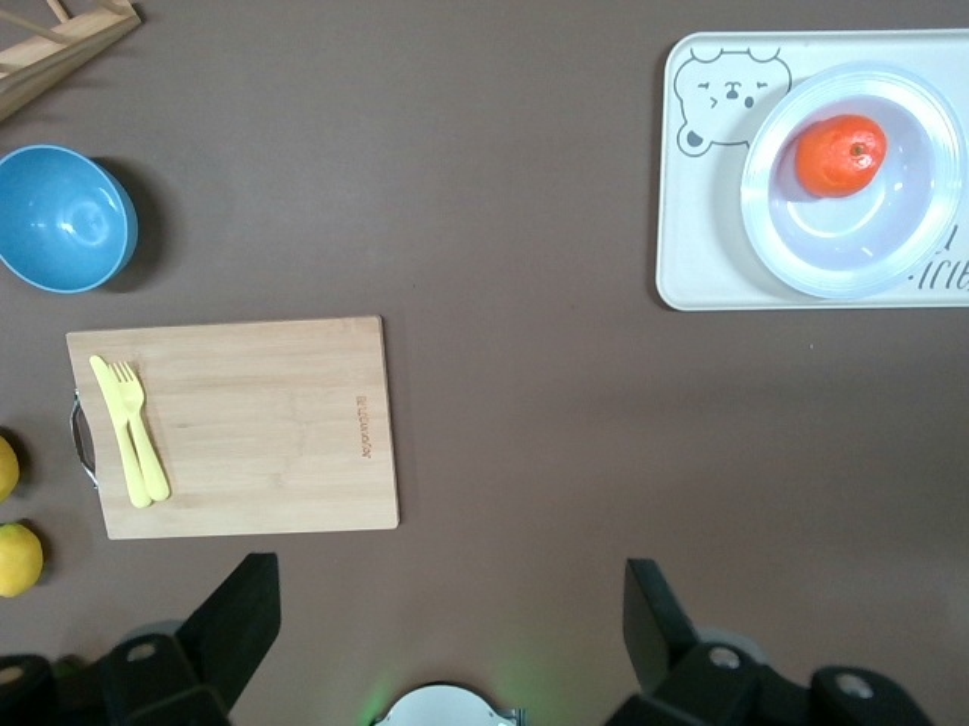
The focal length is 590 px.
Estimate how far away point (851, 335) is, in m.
0.626
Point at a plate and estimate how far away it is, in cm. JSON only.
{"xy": [909, 241], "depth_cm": 60.5}
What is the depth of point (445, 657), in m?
0.708
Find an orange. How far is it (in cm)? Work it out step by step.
Position in the image: (842, 156)
Endpoints: (840, 115), (840, 197)
Size in the image = 197 - 115 = 82 px
True size ~ 7.4 cm
Depth = focal length * true size / size in the image = 590 * 7.4 / 82 = 53.2 cm
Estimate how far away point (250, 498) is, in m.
0.649
